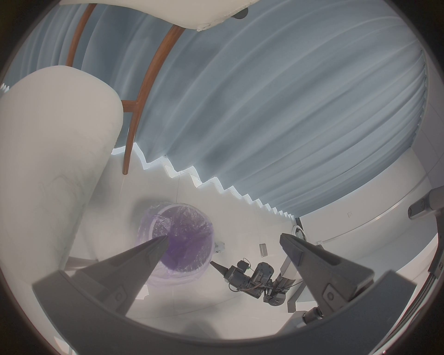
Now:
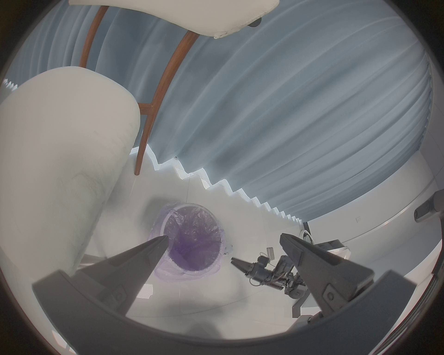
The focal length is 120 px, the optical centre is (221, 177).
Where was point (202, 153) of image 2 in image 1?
[191, 151]
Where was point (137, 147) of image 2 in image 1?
[122, 146]
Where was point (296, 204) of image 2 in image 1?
[288, 200]
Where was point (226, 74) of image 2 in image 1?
[214, 69]
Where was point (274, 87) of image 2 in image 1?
[263, 82]
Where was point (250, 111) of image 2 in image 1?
[239, 108]
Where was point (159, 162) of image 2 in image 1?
[147, 161]
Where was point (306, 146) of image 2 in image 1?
[297, 143]
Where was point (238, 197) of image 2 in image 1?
[229, 195]
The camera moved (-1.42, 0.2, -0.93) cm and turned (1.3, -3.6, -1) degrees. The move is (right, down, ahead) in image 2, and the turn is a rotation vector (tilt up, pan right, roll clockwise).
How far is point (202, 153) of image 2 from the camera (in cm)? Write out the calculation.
Match in image 1: (191, 151)
Lens distortion: small
With the camera's turn undone = (191, 151) rotated by (-1.3, 3.6, 1) degrees = (199, 154)
Shift in x = 199 - 202 = -3 px, too small to triangulate
Estimated depth: about 67.7 cm
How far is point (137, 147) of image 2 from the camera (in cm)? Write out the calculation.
Match in image 1: (122, 146)
Lens distortion: too large to triangulate
Estimated depth: about 59.4 cm
